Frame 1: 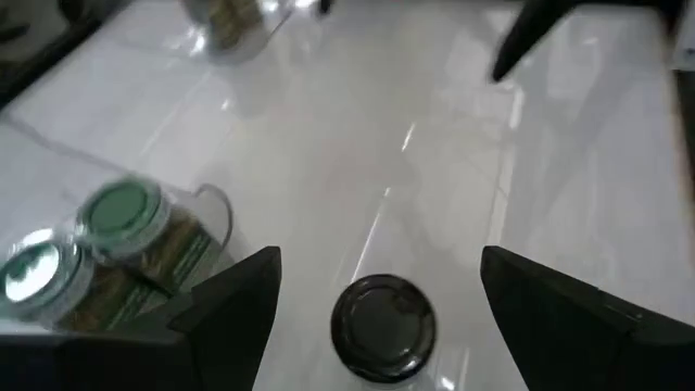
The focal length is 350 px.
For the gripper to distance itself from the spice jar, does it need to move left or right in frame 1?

right

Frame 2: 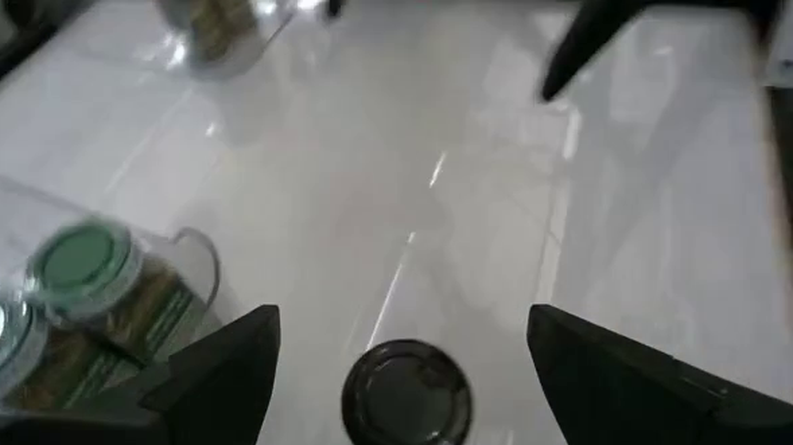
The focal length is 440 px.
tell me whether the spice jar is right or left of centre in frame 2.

left

